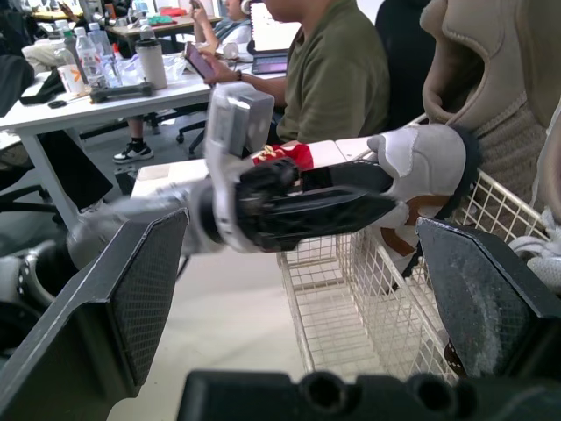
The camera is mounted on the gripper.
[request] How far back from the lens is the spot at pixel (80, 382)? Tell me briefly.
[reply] Seen from the camera, the spot at pixel (80, 382) lies at a depth of 5.8 centimetres.
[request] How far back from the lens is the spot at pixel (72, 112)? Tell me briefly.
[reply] Seen from the camera, the spot at pixel (72, 112) lies at a depth of 100.5 centimetres.
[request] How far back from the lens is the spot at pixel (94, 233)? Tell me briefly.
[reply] Seen from the camera, the spot at pixel (94, 233) lies at a depth of 27.2 centimetres.
